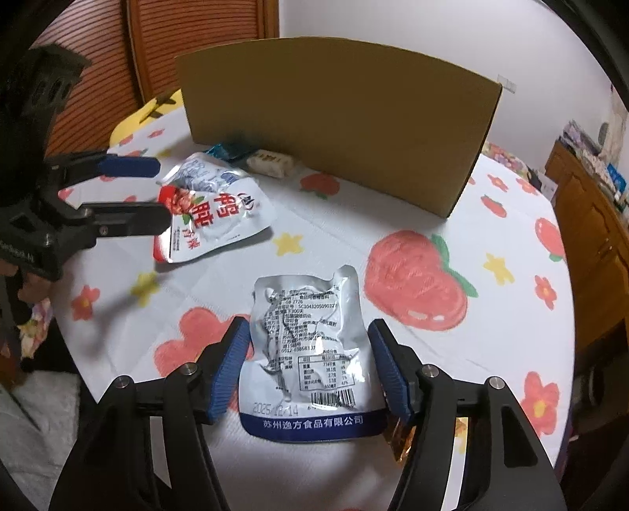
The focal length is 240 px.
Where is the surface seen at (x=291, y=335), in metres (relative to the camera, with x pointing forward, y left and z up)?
(0.105, 0.008, -0.034)

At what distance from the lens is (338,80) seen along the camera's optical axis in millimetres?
136

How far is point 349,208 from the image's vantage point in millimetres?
185

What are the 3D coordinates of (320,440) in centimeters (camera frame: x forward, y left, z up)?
(8.6, -0.6, -8.0)

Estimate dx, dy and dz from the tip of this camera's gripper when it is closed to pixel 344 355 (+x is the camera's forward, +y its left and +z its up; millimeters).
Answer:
(-27, -15, -6)

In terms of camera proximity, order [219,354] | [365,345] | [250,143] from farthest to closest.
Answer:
[250,143]
[365,345]
[219,354]

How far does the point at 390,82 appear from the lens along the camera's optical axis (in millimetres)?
121

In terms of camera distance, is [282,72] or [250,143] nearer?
[282,72]

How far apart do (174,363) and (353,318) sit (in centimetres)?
10.0

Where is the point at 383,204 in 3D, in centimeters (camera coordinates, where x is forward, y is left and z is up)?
(19.0, -6.2, 4.7)

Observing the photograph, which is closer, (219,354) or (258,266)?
(219,354)

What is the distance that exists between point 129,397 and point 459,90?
221mm

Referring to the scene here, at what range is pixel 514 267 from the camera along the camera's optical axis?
0.497 ft

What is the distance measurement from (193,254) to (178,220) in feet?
0.098

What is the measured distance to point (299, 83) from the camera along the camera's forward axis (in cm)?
15.0

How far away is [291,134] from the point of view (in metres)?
0.194

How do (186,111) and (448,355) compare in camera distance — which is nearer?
(448,355)

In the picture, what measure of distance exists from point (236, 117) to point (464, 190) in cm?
24.8

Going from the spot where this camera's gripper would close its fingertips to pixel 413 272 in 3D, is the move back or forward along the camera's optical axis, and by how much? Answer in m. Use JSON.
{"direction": "forward", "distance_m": 0.020}

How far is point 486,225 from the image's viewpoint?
0.590 feet

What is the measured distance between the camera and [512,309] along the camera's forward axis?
12.8 cm

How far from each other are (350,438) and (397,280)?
9.7 centimetres

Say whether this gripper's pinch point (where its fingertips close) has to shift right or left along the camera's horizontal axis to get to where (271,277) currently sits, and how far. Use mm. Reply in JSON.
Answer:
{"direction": "left", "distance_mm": 20}

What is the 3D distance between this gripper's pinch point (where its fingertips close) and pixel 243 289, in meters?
0.045

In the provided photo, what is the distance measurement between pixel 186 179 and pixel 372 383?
20.1cm

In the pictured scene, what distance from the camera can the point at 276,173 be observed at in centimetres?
20.3

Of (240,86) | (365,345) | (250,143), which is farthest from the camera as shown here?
(250,143)
